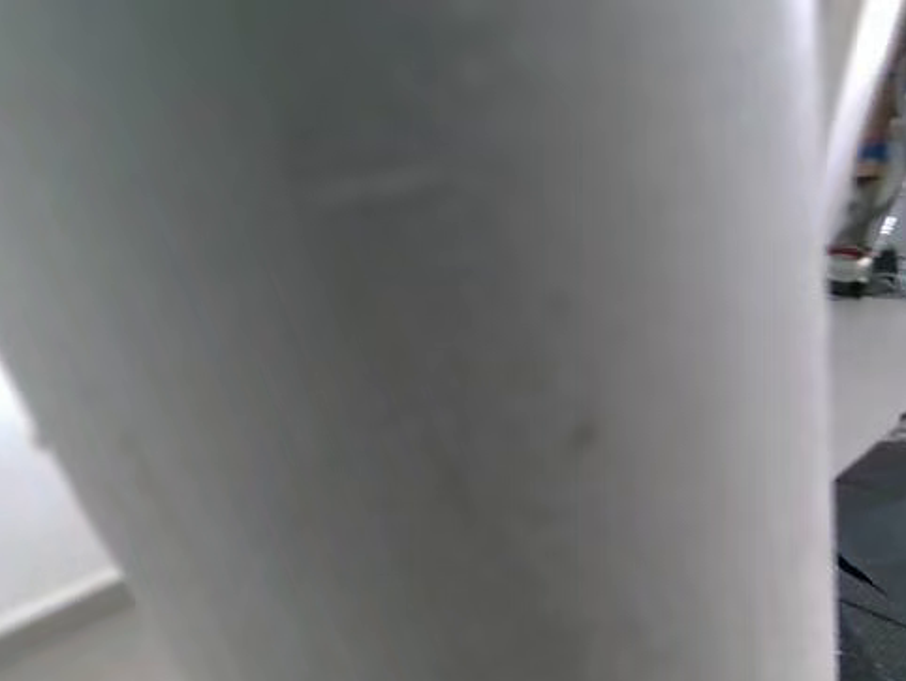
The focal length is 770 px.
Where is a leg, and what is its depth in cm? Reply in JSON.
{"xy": [442, 473], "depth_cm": 5.0}
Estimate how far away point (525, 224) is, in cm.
4.6
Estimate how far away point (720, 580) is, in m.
0.056
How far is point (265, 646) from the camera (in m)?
0.058
